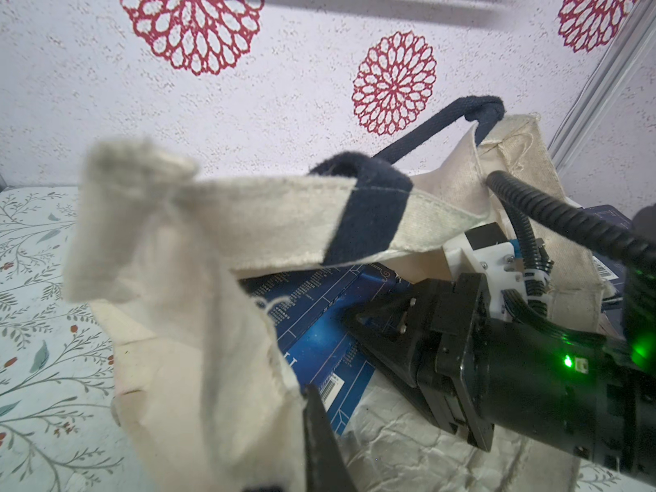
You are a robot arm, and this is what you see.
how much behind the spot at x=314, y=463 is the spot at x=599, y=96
Around 58.8 cm.
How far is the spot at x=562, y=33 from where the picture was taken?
Around 56.0 cm.
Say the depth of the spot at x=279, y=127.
Around 52.7 cm.
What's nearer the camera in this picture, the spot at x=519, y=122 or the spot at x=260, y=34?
The spot at x=519, y=122.
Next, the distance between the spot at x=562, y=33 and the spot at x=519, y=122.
Around 51.8 cm.
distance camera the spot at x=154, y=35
Around 39.5 cm.
